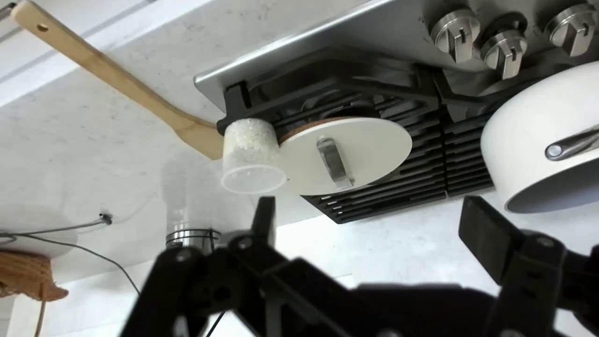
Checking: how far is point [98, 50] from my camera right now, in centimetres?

33.6

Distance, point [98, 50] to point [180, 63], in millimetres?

76

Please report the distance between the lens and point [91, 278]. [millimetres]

1086

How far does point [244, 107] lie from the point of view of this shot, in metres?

0.369

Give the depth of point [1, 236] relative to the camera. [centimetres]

68.4

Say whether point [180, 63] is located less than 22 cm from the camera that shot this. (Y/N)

N

